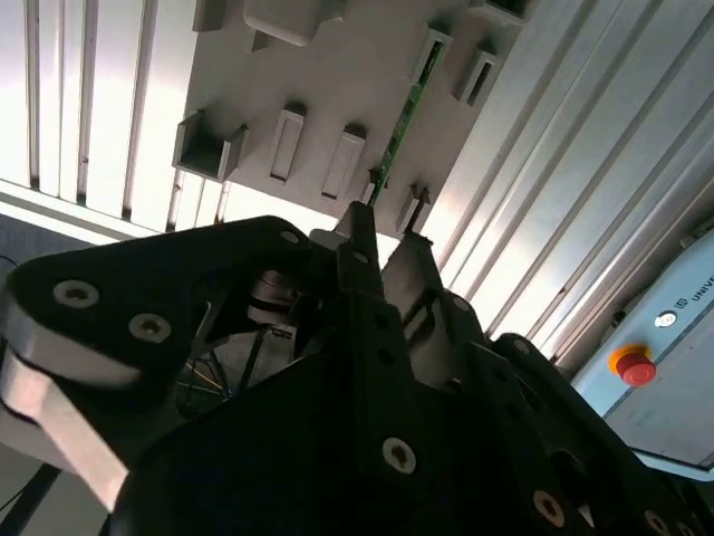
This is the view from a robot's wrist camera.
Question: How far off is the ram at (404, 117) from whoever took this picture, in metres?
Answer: 0.321 metres or so.

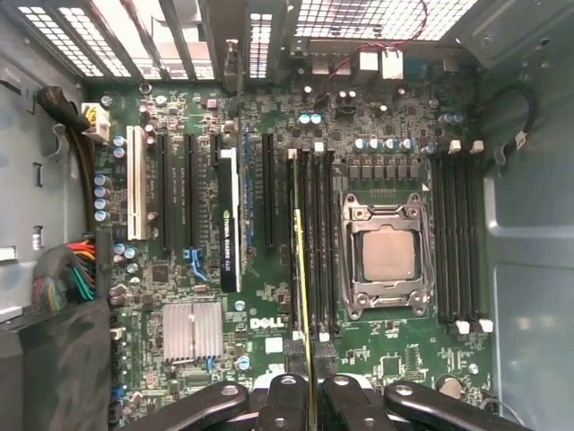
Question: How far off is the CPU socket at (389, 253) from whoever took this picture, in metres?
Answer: 0.290 metres or so.

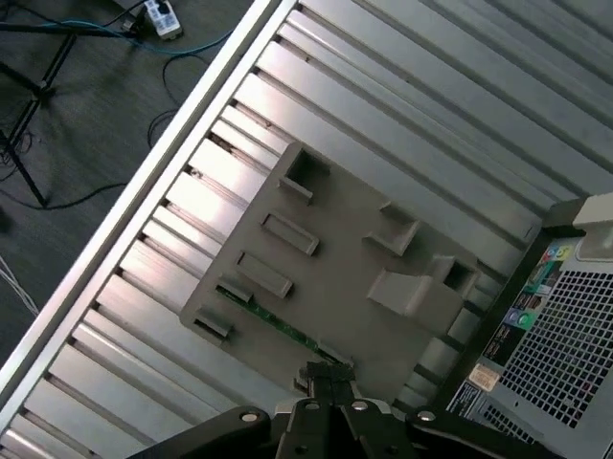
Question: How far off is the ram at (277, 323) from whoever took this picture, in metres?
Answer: 0.352 metres or so.

